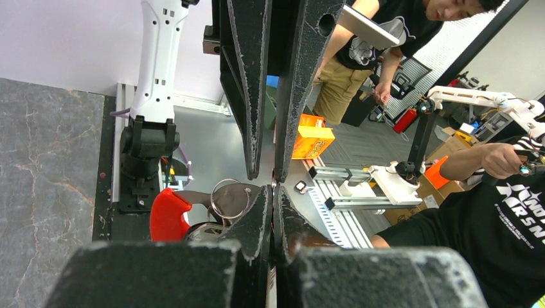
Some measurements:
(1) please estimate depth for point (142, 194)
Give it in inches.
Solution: About 20 inches from the camera.
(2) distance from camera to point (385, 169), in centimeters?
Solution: About 91 centimeters from the camera.
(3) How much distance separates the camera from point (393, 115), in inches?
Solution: 162 inches, roughly.
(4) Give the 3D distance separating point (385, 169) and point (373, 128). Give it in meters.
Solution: It comes to 2.87 meters.
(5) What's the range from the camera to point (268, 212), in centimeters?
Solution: Estimated at 10 centimeters.
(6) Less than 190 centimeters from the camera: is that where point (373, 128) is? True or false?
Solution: False
